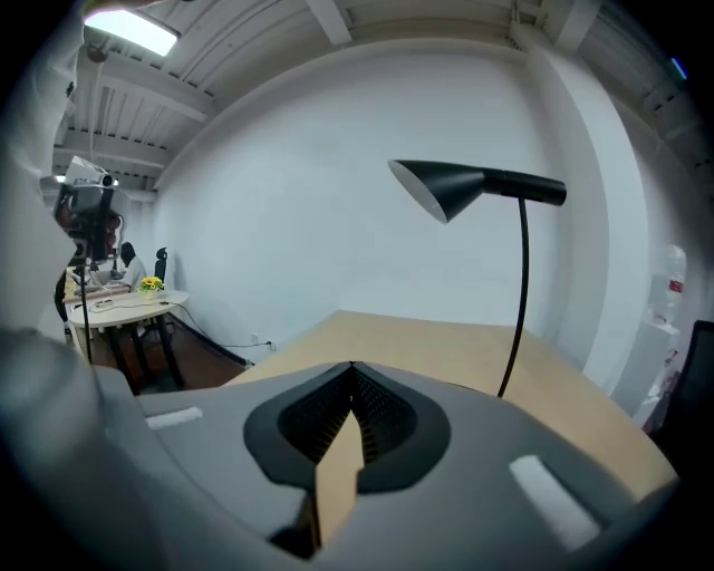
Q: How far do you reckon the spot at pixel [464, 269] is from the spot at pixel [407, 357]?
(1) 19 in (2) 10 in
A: (1) 19 in
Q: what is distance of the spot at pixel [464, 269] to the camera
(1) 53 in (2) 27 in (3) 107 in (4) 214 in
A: (2) 27 in
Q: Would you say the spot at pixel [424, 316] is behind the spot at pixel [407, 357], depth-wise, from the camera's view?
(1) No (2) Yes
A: (2) Yes
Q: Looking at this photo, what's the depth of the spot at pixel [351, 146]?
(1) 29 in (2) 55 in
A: (1) 29 in
